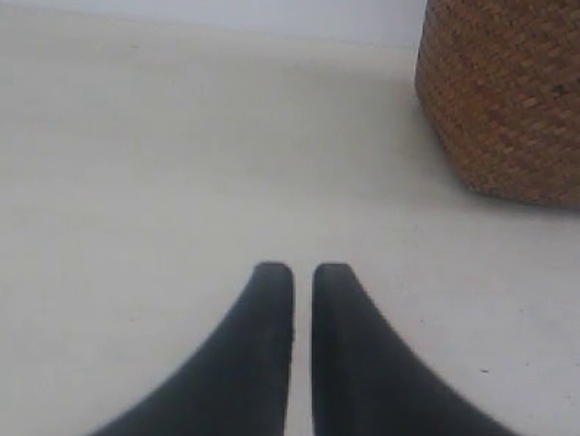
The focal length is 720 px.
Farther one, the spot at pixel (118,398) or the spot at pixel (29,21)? The spot at pixel (29,21).
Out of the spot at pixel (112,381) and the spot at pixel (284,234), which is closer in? The spot at pixel (112,381).
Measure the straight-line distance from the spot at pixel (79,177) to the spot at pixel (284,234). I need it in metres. Approx. 0.142 m.
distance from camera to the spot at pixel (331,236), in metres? Approx. 0.451 m.
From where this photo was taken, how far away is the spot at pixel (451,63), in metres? Approx. 0.502 m.
